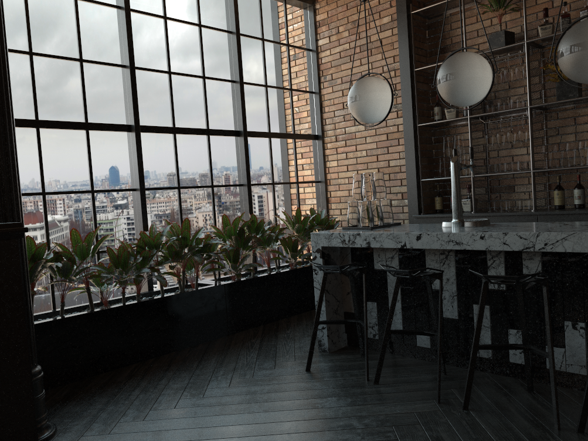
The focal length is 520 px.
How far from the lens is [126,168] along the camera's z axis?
4.53 metres

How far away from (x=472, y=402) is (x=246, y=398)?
1284 mm

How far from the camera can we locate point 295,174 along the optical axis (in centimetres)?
602

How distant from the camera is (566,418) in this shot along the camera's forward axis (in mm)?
2549

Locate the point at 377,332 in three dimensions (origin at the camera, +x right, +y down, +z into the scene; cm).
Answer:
(61, 82, 378)

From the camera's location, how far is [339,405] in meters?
2.89

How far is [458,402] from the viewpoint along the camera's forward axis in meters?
2.83

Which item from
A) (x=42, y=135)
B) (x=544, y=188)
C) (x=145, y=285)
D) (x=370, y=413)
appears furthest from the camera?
(x=544, y=188)

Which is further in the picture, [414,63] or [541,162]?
[414,63]

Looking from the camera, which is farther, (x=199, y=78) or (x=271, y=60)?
(x=271, y=60)

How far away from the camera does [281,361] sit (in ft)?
12.3

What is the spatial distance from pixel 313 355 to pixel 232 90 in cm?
291

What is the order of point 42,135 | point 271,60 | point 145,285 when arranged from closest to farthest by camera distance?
point 42,135
point 145,285
point 271,60

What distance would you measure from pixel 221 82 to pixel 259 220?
1.46 meters

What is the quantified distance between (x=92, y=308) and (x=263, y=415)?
5.61 ft

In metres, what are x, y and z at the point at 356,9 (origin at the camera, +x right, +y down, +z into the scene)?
(0.70, -2.34, 5.77)

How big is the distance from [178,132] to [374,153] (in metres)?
2.17

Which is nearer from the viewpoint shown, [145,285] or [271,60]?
[145,285]

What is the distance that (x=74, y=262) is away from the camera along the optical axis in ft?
12.2

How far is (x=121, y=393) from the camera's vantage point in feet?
10.9

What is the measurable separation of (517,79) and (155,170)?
341 cm

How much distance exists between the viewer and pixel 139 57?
4641 mm

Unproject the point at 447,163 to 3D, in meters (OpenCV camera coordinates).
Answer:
(1.61, -0.59, 5.46)
